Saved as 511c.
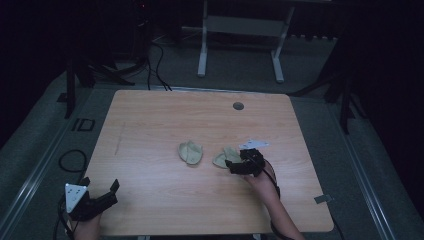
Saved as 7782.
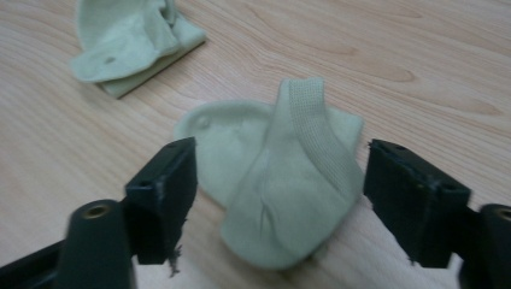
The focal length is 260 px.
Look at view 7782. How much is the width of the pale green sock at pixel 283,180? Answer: Measured across, the pale green sock at pixel 283,180 comes to 83mm.
